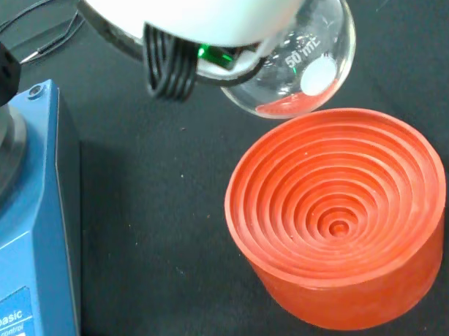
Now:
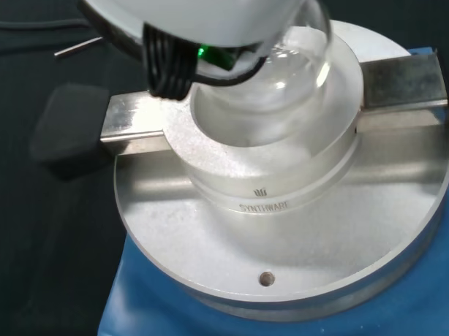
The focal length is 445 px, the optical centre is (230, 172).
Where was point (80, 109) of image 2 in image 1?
out of view
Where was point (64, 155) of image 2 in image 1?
out of view
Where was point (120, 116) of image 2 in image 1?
out of view
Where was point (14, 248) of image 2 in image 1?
out of view
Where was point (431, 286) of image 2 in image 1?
[6, 213]
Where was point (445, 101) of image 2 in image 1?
out of view
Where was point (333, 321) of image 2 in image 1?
out of view
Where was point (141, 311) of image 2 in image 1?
out of view
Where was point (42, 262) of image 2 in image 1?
out of view
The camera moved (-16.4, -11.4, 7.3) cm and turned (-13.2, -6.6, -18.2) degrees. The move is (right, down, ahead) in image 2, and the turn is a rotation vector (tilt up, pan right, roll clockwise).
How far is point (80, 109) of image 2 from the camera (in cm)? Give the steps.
Same point in image 1: out of view, so can't triangulate
Depth ≈ 19.4 cm
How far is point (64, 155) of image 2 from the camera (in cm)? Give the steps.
Same point in image 1: out of view, so can't triangulate
Depth ≈ 18.3 cm
